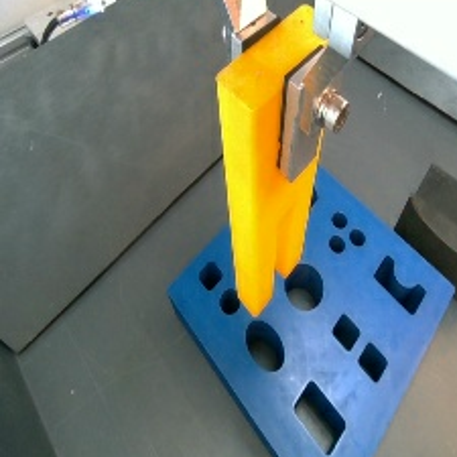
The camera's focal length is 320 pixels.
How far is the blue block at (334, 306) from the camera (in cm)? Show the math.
Actual span ~ 23.2 cm
Edge pixels: (237, 404), (401, 240)
Apparent span = sqrt((401 - 237)**2 + (404 - 240)**2) = 232 px
Depth = focal length * actual span / apparent span = 320 * 23.2 / 232 = 32.0 cm
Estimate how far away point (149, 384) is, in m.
0.35
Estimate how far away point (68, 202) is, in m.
0.37
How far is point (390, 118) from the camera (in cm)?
53.8
